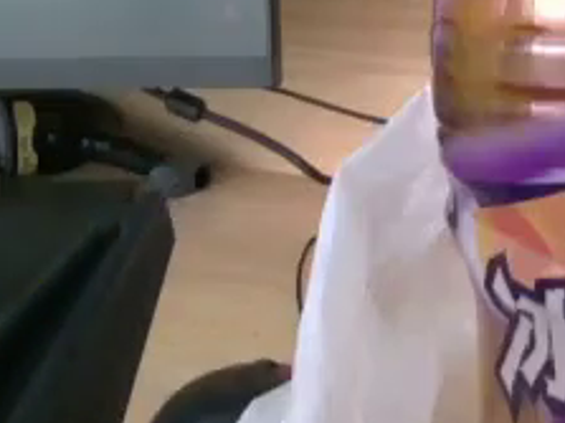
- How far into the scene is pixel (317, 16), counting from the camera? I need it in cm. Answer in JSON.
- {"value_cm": 50.6}
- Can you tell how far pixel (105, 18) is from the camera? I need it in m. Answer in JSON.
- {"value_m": 0.429}
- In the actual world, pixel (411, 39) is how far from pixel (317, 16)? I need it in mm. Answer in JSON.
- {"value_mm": 60}
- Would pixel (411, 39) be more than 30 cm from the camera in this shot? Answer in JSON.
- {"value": true}
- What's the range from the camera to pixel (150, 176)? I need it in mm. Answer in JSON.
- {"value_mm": 565}
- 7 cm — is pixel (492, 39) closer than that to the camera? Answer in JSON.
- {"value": false}
